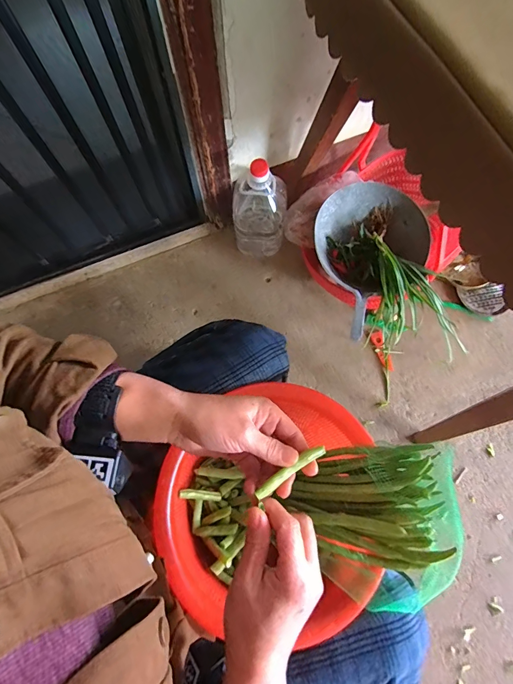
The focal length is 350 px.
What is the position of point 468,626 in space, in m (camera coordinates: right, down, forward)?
(0.424, 0.569, 0.703)

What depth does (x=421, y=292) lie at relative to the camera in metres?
0.694

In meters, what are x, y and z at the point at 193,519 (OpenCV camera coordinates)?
(-0.072, 0.203, 0.401)

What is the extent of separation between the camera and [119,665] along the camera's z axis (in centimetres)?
18.0

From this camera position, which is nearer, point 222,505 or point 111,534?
point 111,534

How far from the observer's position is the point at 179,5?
0.445 m

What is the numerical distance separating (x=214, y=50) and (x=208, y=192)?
28.4cm

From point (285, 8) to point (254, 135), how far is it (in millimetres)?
213

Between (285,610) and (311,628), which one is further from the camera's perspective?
(311,628)

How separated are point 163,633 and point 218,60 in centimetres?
68.7

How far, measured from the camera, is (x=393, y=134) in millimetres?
382

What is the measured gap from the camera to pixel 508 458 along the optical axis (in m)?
0.784

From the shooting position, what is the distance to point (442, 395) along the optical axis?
0.817 m

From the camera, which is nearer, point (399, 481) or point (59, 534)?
point (59, 534)

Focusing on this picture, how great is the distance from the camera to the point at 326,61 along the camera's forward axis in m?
0.600

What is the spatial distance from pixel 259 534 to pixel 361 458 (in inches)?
6.77

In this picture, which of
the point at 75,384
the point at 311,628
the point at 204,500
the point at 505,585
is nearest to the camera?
the point at 75,384

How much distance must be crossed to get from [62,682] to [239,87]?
733 millimetres

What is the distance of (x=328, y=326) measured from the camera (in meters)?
0.843

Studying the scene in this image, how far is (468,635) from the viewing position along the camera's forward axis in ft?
2.282

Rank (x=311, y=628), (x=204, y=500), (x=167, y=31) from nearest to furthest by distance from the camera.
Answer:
(x=311, y=628), (x=204, y=500), (x=167, y=31)

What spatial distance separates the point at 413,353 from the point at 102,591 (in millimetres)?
812

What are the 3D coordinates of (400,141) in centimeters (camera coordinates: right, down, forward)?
(15.6, -21.7, 37.9)
